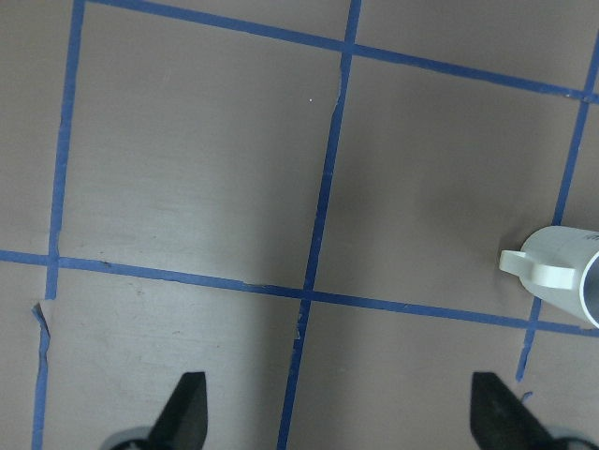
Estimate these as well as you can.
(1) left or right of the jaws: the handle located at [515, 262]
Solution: right
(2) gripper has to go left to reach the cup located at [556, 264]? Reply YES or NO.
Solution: NO
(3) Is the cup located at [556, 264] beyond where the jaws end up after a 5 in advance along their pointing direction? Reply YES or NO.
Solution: YES
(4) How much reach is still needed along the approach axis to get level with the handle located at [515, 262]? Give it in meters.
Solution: about 0.237 m
